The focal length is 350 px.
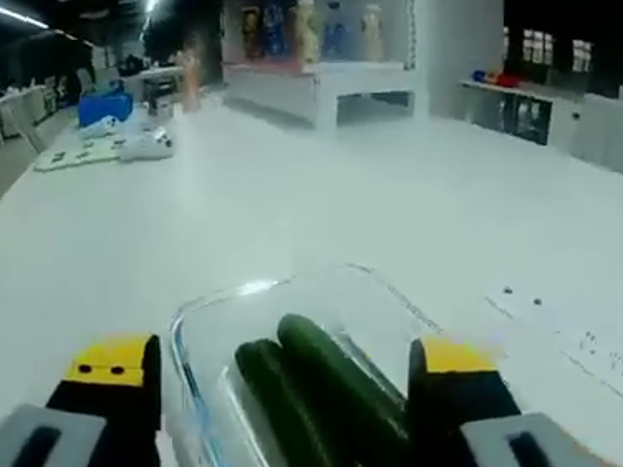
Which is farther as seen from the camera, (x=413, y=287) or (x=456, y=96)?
(x=456, y=96)

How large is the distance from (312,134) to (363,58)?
0.368 meters

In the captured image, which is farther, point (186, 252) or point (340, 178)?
point (340, 178)

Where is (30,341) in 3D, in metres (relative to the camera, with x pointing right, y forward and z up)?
(-0.243, 0.225, -0.111)

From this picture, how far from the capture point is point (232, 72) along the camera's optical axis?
1261 millimetres

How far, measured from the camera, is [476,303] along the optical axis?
29.8 cm

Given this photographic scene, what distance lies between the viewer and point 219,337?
27.0cm

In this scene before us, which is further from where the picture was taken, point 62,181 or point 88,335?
point 62,181

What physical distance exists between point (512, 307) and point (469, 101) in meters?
2.666

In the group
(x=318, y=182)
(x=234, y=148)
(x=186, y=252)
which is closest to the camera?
(x=186, y=252)

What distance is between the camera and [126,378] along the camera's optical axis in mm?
75

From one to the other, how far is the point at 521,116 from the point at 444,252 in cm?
254.2

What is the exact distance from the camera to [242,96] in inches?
48.73

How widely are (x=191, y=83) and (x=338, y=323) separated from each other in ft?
3.748

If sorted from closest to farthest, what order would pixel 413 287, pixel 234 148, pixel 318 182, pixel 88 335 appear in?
pixel 88 335 → pixel 413 287 → pixel 318 182 → pixel 234 148

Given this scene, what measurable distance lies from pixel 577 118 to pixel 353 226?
2.082 m

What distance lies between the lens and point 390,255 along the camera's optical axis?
378mm

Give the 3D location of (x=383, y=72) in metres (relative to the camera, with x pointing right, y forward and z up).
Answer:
(0.208, 0.877, 0.439)

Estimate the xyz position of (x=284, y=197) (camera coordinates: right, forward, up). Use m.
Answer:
(-0.040, 0.513, 0.053)

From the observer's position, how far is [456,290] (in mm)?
319

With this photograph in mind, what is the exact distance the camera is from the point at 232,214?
46.3cm

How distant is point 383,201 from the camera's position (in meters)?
0.500

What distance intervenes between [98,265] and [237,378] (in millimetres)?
223
